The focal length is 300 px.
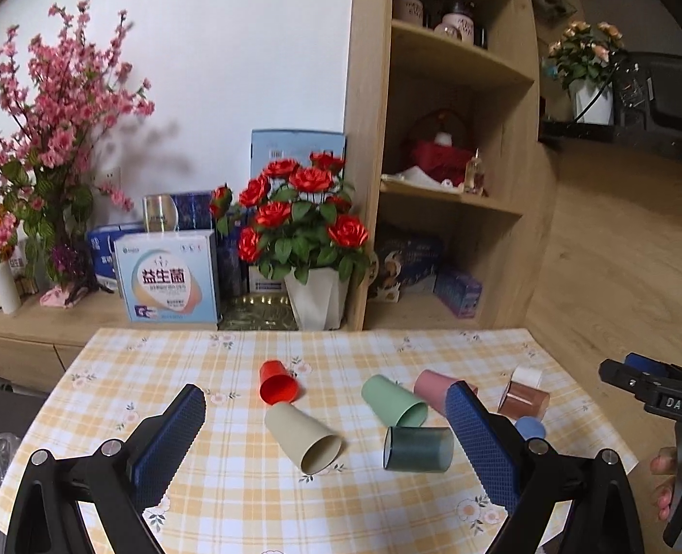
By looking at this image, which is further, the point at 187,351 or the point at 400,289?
the point at 400,289

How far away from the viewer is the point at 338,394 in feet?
1.671

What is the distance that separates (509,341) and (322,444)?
617 millimetres

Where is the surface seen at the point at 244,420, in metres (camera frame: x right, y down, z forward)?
(-0.155, 0.230, 0.424)

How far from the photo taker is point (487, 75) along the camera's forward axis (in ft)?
2.023

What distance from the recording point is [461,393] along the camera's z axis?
0.098 metres

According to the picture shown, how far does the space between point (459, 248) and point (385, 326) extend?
1.360 ft

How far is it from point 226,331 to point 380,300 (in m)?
0.478

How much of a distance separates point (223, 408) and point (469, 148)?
1.004 meters

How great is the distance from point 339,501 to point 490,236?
790 mm

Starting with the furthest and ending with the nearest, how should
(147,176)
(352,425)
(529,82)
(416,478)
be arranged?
1. (147,176)
2. (529,82)
3. (352,425)
4. (416,478)

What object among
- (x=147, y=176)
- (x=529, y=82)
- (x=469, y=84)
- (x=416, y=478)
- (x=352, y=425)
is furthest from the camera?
(x=147, y=176)

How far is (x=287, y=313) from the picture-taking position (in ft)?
2.673

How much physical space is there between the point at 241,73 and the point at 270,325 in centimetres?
78.2

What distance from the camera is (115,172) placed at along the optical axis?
2.526 ft

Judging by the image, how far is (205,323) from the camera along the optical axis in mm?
723

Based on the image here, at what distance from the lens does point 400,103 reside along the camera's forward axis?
82.2 cm

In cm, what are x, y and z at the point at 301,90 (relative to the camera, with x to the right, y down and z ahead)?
(-11.5, -58.7, 80.0)

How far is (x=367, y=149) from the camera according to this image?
60.7 centimetres

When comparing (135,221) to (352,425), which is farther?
(135,221)

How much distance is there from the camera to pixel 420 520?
0.282 metres

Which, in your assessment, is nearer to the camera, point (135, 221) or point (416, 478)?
point (416, 478)

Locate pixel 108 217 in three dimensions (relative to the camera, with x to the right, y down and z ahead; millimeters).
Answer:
(-825, -232, 819)
